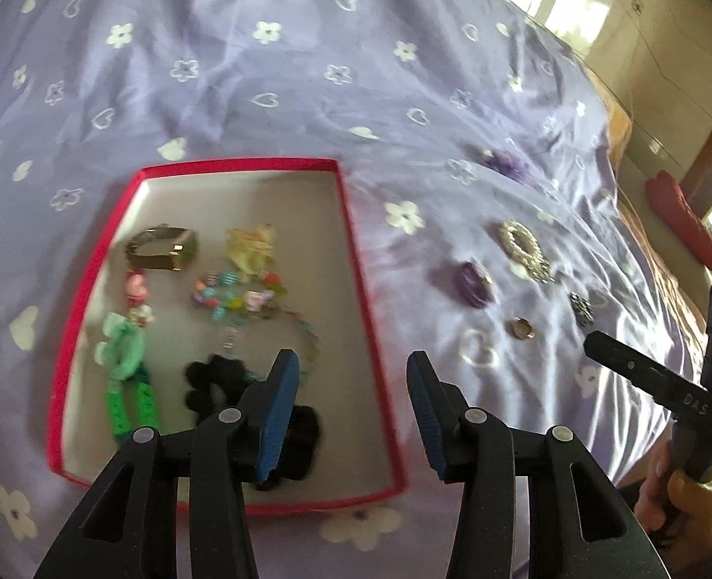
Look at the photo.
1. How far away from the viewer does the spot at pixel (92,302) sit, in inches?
It's about 6.5 in away.
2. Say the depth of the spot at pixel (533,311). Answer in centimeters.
It's roughly 26.9 cm from the lens.
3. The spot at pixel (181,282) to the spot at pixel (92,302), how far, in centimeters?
It's about 7.9 cm.
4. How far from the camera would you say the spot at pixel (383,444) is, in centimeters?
16.2 cm.
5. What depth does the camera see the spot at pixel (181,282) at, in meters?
Depth: 0.204 m.
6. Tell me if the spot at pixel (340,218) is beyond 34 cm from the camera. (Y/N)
N
